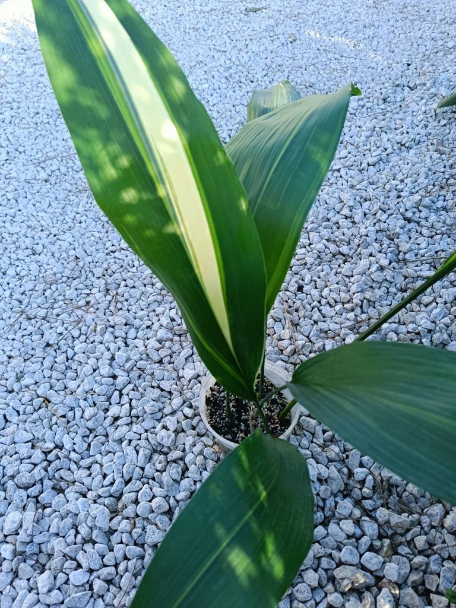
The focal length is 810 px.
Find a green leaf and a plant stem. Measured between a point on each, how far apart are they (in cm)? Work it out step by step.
Green leaf: pixel (286, 172), depth ≈ 97.7 cm
Plant stem: pixel (261, 377), depth ≈ 107.2 cm
Offset in the image plane ≈ 25.7 cm
Depth offset = 107.2 − 97.7 = 9.5 cm
Total distance = √(offset in the image plane² + depth offset²) = √(25.7² + 9.5²) = 27.4 cm
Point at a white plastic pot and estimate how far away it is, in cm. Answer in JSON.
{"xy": [271, 376], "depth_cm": 123.2}
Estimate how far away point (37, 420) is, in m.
1.33
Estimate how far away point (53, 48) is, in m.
0.90
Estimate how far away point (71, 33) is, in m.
0.91
